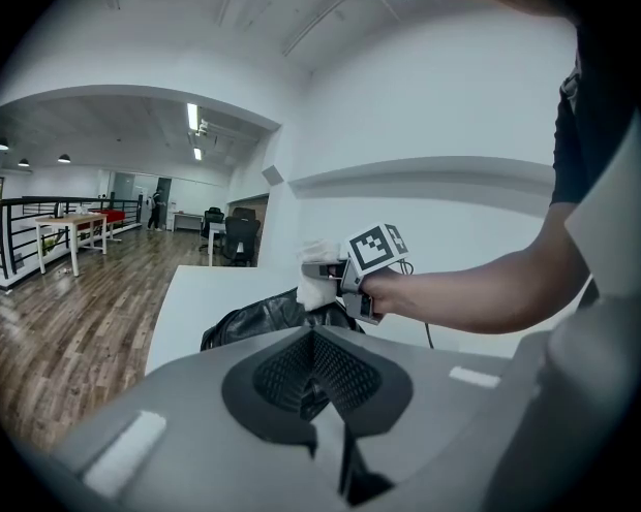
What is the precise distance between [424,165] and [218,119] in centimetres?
420.1

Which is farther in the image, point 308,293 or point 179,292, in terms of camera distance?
point 179,292

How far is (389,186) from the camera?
0.89m

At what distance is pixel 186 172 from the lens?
394.9 centimetres

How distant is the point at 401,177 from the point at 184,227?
254.68 inches

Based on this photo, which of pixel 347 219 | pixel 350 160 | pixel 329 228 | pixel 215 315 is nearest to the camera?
pixel 215 315

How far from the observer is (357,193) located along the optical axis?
3.505ft

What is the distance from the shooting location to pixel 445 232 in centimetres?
65.9

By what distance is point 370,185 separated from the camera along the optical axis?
0.98 metres

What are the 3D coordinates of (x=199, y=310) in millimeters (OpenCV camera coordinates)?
(-367, 169, 385)

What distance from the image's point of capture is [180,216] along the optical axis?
13.869ft

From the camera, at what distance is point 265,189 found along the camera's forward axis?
2246mm

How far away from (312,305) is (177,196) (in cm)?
648.2

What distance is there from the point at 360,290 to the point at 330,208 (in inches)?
44.22

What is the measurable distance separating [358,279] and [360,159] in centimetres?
89.8

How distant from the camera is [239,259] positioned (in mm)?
2211

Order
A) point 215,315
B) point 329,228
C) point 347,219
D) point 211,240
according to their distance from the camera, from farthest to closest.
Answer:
point 211,240 > point 329,228 > point 347,219 > point 215,315

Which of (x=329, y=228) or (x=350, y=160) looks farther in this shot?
(x=329, y=228)

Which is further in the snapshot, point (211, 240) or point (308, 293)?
point (211, 240)

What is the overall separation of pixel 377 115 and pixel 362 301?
1.11 metres

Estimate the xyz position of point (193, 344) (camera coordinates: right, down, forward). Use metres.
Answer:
(-0.289, 0.209, 0.269)

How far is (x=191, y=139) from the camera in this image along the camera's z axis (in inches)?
105.91

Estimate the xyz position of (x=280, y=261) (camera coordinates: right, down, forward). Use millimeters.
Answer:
(-447, 65, 1714)
